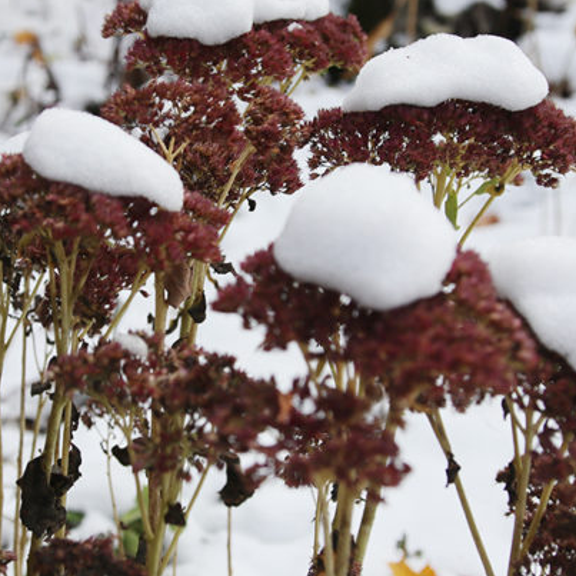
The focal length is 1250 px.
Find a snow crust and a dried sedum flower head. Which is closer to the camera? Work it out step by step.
Snow crust: at (449, 75), depth ≈ 50.4 cm
Dried sedum flower head: at (395, 339), depth ≈ 37.5 cm
Depths: 37.5 < 50.4
Closer to the camera: dried sedum flower head
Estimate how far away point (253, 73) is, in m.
0.53
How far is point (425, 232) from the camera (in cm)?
38.6
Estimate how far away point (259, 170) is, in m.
0.53
